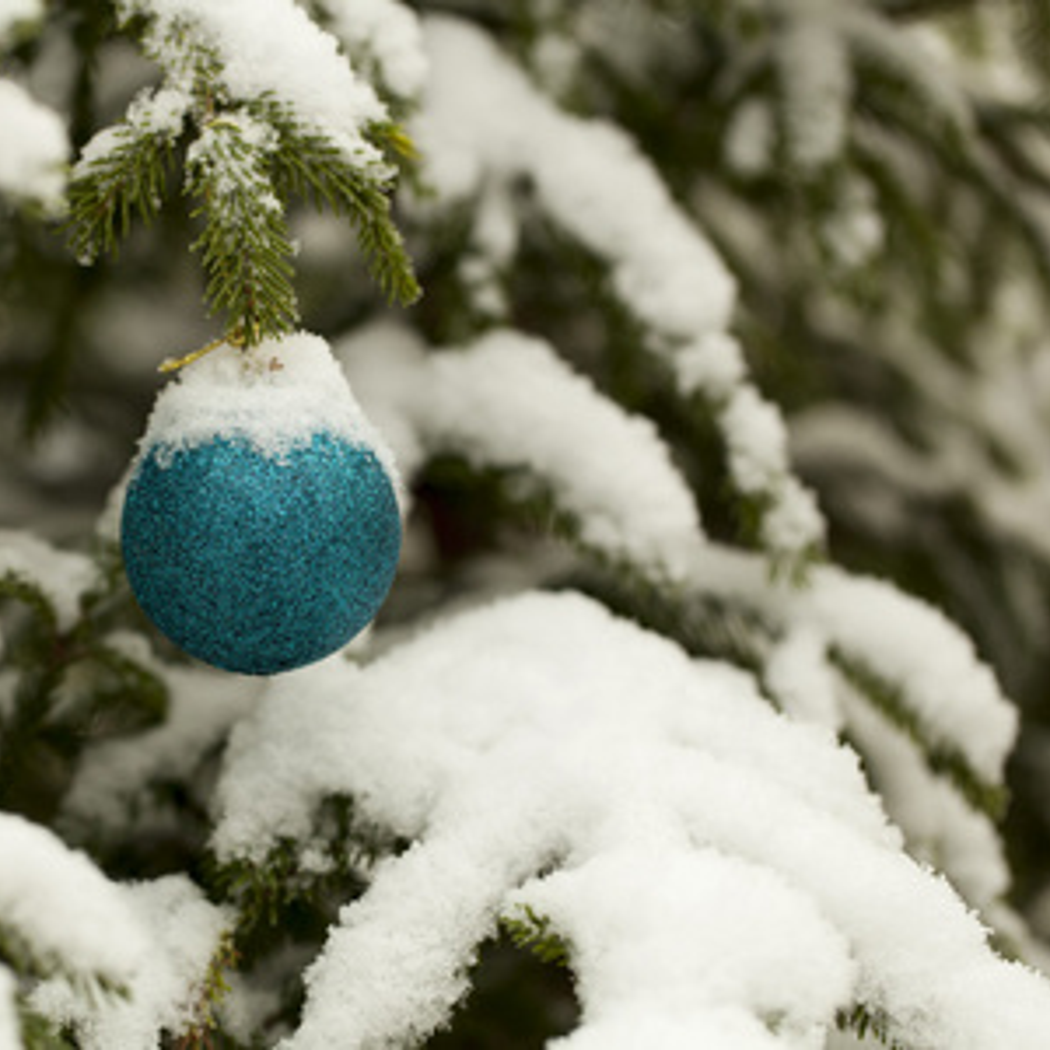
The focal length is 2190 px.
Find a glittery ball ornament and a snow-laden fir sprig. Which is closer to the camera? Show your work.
Glittery ball ornament: pixel (260, 509), depth: about 48.7 cm
Snow-laden fir sprig: pixel (624, 243), depth: about 66.2 cm
Compare the depths: 48.7 < 66.2
Answer: glittery ball ornament
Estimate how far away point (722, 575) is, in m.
0.65
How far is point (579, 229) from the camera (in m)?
0.67
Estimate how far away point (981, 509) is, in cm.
89.4
